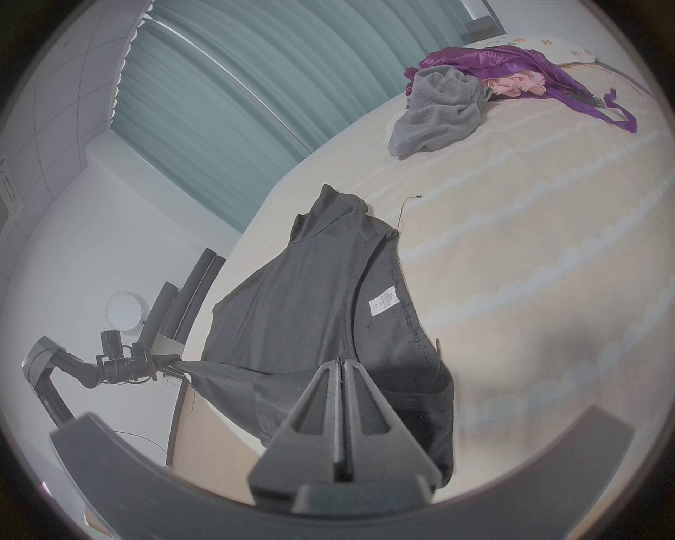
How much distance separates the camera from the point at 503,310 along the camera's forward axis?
0.10m

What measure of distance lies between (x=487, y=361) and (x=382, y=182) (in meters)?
0.30

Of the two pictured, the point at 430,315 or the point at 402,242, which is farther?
the point at 402,242

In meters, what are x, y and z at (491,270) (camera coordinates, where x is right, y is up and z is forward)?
(0.129, 0.000, 0.123)

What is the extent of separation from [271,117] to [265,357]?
165.9 centimetres

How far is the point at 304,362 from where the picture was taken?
196mm

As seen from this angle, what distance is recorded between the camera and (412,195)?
23.5 centimetres

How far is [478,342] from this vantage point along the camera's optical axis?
0.11 meters

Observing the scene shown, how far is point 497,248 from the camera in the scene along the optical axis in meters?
0.13

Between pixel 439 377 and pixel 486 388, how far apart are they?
0.113 ft

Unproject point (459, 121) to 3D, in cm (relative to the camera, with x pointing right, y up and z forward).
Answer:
(19.8, 24.0, 20.7)

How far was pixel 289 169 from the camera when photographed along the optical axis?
1.53m

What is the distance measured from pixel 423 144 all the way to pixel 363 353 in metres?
0.34

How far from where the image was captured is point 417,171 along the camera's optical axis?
0.840 feet

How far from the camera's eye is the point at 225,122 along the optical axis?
1.16 metres

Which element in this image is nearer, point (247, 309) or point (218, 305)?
point (247, 309)

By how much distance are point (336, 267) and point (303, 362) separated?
13.1 centimetres

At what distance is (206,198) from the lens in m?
1.92

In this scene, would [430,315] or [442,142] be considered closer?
[430,315]

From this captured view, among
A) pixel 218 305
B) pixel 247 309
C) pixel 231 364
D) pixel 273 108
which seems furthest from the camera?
pixel 273 108

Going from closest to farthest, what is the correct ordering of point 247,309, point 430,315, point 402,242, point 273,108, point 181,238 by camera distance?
point 430,315
point 402,242
point 247,309
point 273,108
point 181,238

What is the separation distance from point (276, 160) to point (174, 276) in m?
1.79

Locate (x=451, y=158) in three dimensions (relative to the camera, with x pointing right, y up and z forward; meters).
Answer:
(0.175, 0.170, 0.221)
